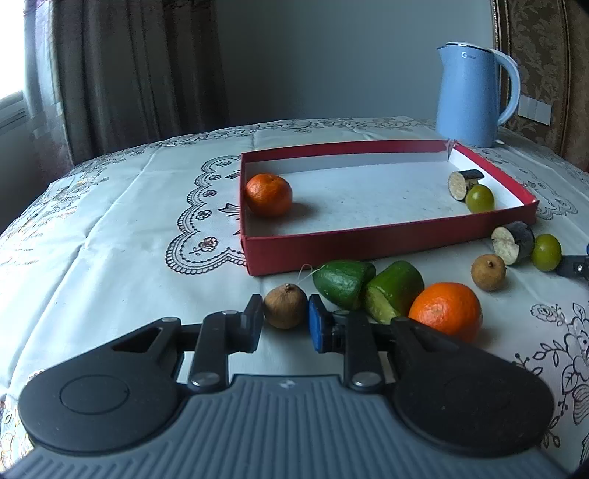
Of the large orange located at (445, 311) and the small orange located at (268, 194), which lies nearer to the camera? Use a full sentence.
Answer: When the large orange located at (445, 311) and the small orange located at (268, 194) are compared by distance to the camera, the closer is the large orange.
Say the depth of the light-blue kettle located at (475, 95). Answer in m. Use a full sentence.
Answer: Relative to the camera, the light-blue kettle located at (475, 95) sits at a depth of 0.422 m.
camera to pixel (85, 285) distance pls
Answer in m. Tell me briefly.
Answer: The distance between the lens and pixel (85, 285) is 0.194 m.
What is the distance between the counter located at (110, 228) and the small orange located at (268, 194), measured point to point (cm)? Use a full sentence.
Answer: The small orange located at (268, 194) lies at a distance from the counter located at (110, 228) of about 19.3 cm.
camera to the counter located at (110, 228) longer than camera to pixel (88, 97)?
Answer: nope
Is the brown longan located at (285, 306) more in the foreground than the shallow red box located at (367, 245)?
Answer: yep
